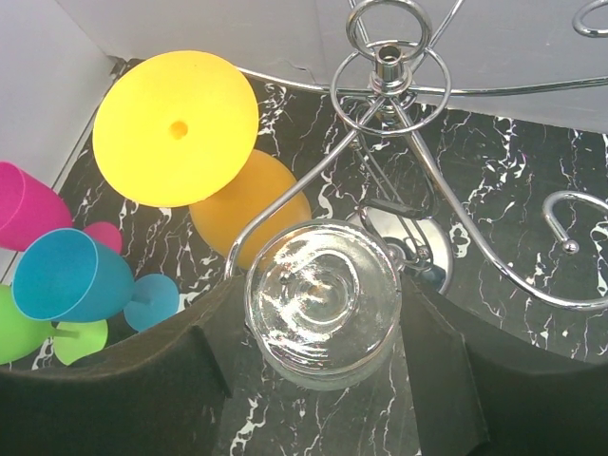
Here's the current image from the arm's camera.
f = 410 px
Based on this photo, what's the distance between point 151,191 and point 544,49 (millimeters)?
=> 436 mm
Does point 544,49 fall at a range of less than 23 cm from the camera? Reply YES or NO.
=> NO
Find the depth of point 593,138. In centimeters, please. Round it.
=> 49 cm
